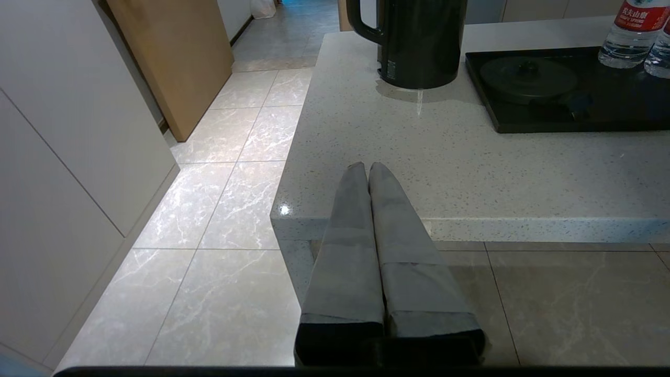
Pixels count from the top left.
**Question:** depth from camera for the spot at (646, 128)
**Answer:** 43.8 cm from the camera.

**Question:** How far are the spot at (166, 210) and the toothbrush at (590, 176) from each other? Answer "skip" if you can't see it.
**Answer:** skip

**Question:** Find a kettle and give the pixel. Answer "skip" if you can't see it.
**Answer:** (419, 41)

